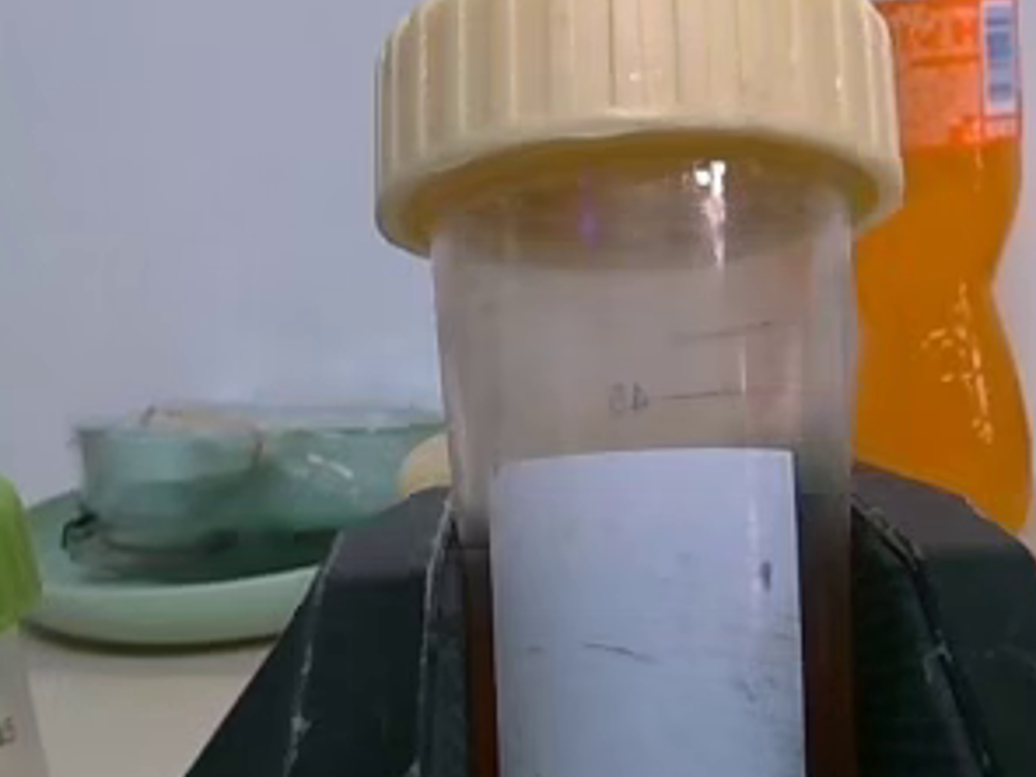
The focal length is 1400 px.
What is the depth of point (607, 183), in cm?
7.8
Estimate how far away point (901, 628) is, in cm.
7.5
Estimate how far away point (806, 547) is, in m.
0.079
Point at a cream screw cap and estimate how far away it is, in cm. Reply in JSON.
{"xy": [635, 36], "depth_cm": 7.6}
